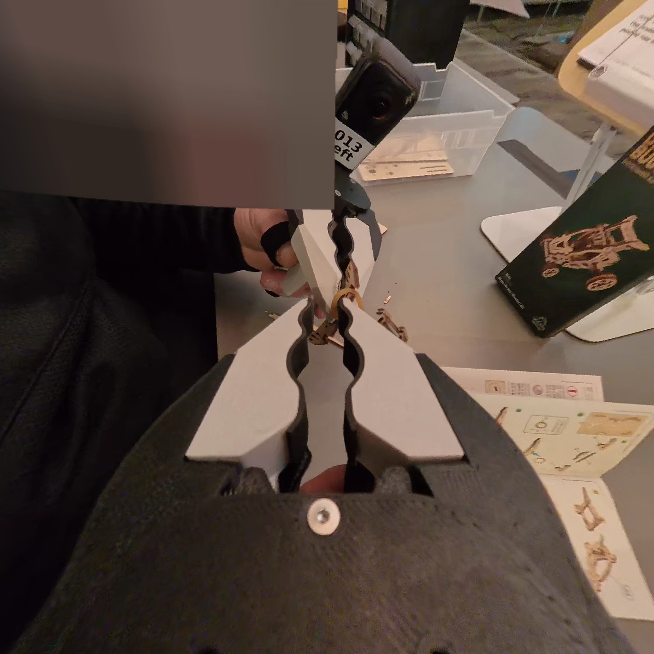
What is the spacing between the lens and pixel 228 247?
0.274 m

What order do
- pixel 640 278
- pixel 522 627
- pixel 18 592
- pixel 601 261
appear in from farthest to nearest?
1. pixel 601 261
2. pixel 640 278
3. pixel 18 592
4. pixel 522 627

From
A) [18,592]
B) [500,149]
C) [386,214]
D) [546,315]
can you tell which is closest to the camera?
[18,592]

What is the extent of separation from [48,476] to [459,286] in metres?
0.408

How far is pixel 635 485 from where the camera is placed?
23.6 cm

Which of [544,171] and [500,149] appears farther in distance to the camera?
[500,149]

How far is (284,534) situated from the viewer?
0.155ft

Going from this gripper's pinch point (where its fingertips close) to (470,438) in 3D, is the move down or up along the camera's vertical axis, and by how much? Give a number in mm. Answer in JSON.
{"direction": "down", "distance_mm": 42}

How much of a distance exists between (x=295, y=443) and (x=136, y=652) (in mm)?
43

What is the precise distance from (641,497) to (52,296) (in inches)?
18.64

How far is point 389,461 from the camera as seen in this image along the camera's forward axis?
0.067 m

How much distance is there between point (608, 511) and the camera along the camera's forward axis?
22.3 cm

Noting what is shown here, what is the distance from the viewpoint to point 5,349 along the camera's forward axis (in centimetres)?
14.4

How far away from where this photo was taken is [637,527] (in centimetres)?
22.0

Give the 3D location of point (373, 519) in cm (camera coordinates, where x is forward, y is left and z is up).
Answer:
(4.9, -0.8, -3.5)

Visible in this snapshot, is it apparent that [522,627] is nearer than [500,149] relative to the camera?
Yes

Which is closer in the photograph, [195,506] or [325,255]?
[195,506]

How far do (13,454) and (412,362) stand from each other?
0.201 metres

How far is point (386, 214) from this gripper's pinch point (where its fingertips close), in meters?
0.336

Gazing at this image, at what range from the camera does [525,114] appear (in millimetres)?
631

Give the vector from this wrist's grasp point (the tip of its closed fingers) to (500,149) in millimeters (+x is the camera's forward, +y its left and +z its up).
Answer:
(394, -344, 339)

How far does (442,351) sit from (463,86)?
1.661 ft

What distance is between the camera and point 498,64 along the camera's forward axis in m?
2.764

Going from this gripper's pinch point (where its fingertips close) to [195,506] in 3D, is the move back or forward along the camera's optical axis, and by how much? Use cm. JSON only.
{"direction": "back", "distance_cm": 10.2}

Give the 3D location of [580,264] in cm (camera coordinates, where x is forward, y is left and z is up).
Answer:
(26.5, -24.5, 6.1)

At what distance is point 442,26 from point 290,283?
0.690 metres

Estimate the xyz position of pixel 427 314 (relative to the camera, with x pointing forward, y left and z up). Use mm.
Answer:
(329, -121, 15)
